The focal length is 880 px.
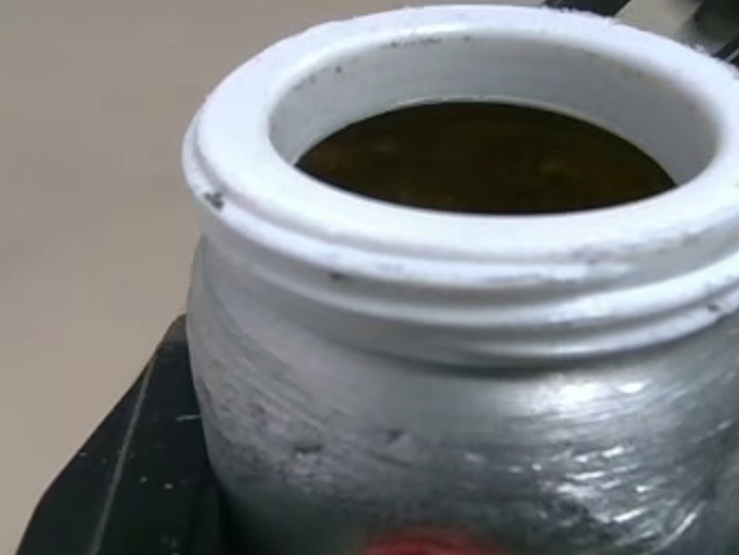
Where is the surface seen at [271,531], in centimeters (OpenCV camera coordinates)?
(-0.7, 1.8, 6.2)

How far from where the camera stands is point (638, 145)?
0.224ft

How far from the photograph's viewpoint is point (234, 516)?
0.214 feet

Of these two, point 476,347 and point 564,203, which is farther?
point 564,203

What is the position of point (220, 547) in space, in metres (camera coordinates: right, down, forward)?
(-0.011, 0.020, 0.065)

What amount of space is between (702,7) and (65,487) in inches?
9.89

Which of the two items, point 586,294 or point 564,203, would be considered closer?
point 586,294

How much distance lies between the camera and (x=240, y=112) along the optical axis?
0.061 meters

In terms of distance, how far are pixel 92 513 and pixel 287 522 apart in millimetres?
14

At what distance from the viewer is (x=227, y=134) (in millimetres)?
60

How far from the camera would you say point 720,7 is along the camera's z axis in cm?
25.7

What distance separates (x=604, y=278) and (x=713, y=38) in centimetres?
24.3

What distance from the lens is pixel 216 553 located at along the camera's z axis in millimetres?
63

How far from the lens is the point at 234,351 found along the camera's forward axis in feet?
0.193

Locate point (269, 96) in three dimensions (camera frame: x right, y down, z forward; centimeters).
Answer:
(-0.7, -1.3, 6.3)

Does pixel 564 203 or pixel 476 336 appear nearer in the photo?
pixel 476 336

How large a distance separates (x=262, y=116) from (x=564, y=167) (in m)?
0.026

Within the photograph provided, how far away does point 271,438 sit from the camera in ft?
0.191

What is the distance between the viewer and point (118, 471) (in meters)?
0.065
